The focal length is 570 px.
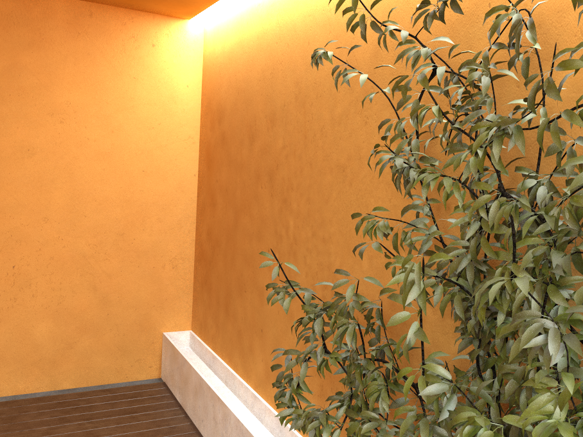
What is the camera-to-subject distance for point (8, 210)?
4223 mm

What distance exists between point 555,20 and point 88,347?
4.09 m

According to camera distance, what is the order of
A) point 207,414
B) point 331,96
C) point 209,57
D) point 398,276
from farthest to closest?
point 209,57
point 207,414
point 331,96
point 398,276

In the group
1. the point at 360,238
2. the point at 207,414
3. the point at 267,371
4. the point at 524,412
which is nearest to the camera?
the point at 524,412

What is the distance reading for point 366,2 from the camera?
8.63 feet

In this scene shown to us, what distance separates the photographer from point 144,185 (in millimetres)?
4648

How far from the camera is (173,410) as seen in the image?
13.9 feet

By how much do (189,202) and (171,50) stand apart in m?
1.24

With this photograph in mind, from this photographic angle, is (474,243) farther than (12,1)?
No

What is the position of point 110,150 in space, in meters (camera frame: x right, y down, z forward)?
(-1.42, -0.54, 4.50)

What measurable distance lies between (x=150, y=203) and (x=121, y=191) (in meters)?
0.24

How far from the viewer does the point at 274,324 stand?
3.47 metres

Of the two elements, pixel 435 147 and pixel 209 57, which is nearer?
pixel 435 147

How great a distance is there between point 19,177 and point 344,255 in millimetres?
2738

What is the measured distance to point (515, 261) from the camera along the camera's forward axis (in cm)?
152

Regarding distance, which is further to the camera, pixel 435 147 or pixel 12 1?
pixel 12 1

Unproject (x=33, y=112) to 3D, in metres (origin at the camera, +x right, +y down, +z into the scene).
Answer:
(-1.89, -0.78, 4.22)

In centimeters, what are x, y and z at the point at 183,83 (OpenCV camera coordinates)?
(-88, -110, 470)

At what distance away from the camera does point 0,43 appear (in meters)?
4.09

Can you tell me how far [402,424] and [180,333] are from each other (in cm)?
357

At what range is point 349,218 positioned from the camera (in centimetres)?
273

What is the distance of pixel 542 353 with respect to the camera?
4.21 ft

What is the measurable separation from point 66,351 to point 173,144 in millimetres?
1859
